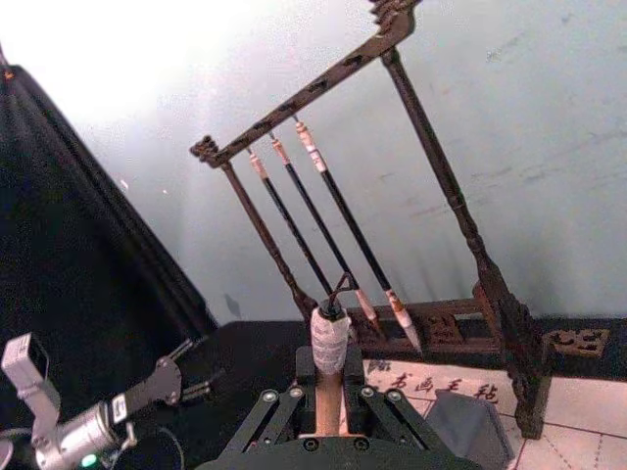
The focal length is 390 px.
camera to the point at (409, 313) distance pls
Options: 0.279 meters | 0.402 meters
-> 0.402 meters
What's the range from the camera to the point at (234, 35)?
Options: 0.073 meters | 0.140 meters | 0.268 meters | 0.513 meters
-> 0.513 meters
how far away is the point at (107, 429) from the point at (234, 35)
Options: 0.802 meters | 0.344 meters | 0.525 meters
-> 0.525 meters
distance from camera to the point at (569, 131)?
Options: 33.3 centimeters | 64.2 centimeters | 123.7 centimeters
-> 33.3 centimeters
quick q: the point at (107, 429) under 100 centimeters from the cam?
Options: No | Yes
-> Yes
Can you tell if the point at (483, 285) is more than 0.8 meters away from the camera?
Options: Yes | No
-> No
